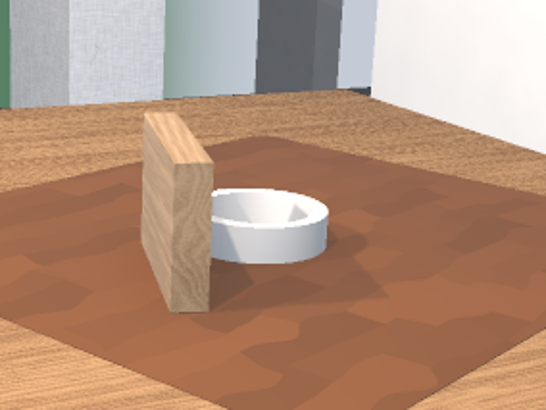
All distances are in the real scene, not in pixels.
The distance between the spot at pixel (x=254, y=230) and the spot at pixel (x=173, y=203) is 11 cm.
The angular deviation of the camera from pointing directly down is 74°.
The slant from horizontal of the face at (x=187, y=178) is 90°.
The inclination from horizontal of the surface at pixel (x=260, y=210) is 90°.
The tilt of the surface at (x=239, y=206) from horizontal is 90°.
